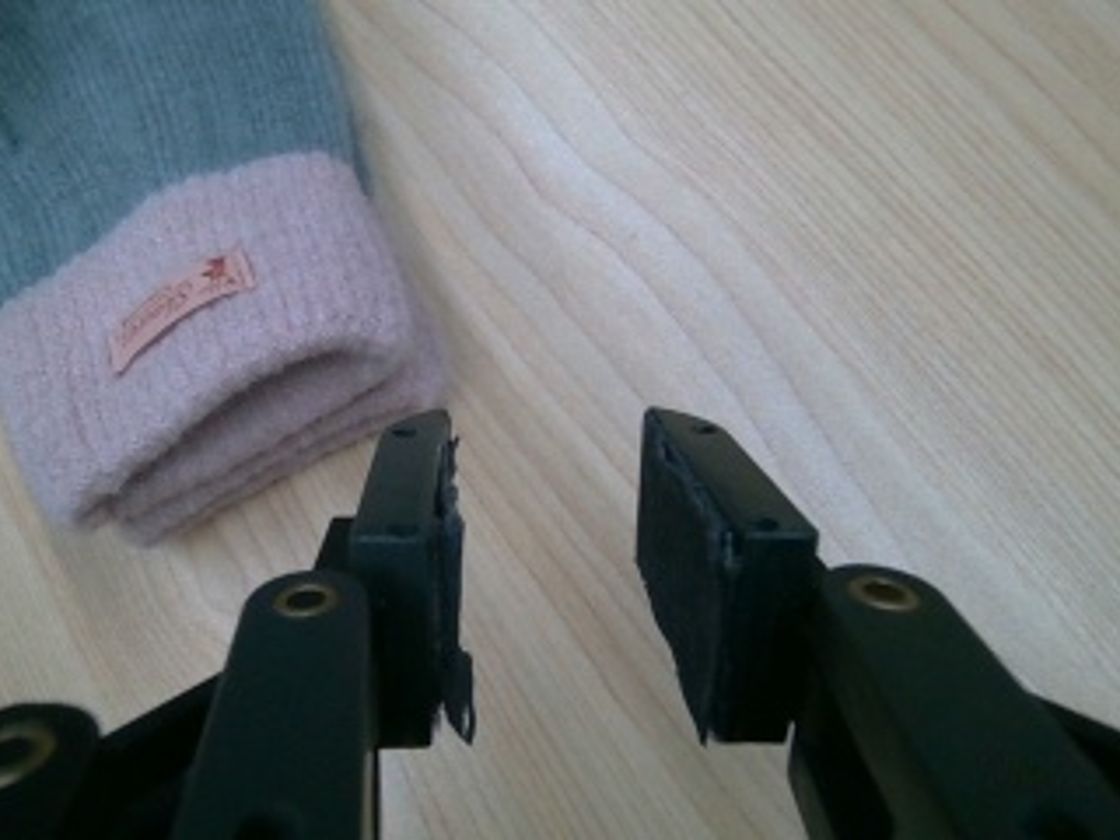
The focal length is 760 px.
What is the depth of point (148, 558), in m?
0.17
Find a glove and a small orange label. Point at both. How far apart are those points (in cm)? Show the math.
Glove: at (176, 215), depth: about 15.1 cm
Small orange label: at (222, 278), depth: about 14.3 cm
Difference across the image: about 1.8 cm
Depth difference = 15.1 - 14.3 = 0.8 cm
Straight-line distance = sqrt(difference across the image^2 + depth difference^2) = sqrt(1.8^2 + 0.8^2) = 2.0 cm
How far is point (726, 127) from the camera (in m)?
0.19
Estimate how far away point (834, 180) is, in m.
0.18
